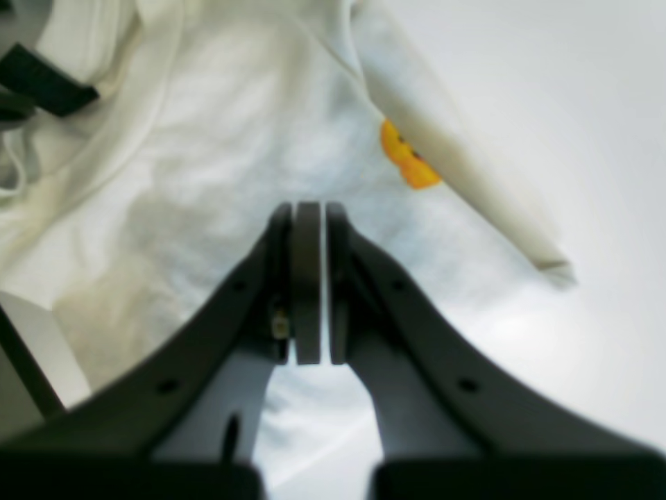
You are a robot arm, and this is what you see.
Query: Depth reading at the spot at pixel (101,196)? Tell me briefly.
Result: Maybe 176 millimetres.
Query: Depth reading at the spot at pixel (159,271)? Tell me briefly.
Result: Maybe 180 millimetres.
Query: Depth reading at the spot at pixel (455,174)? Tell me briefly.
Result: Maybe 160 millimetres.
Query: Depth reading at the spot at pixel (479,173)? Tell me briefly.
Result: Maybe 157 millimetres.
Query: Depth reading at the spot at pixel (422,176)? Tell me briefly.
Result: Maybe 145 millimetres.
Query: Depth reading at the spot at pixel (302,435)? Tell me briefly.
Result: Maybe 179 millimetres.
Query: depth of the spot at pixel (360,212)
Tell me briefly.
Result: 154 millimetres or so.
